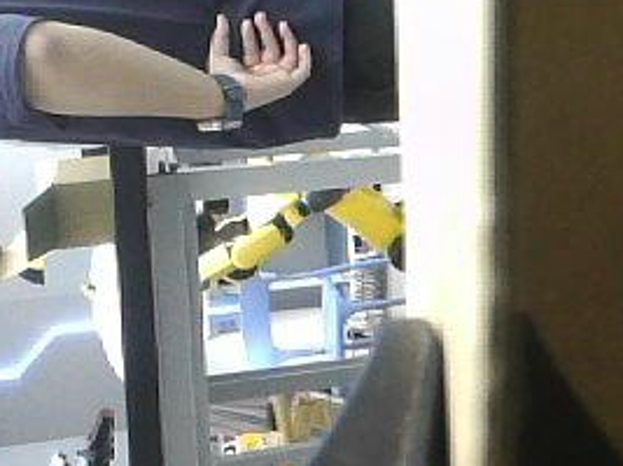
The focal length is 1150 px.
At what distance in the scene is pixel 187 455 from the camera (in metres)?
1.856

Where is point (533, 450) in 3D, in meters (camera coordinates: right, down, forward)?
(0.017, 0.017, 0.089)

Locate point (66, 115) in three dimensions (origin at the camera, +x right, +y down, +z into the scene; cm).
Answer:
(-29.0, -14.3, 141.6)

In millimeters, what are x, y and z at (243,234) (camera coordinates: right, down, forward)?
(-207, 1, 3652)

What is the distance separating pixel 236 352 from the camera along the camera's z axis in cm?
454.0

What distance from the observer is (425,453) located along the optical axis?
93 millimetres

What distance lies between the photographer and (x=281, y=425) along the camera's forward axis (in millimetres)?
3539

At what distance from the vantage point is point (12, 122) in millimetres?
1373

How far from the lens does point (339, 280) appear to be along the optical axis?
15.056 ft

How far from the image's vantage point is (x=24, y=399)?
580.0 cm

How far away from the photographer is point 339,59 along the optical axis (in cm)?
146.6

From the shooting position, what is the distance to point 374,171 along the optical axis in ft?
5.532
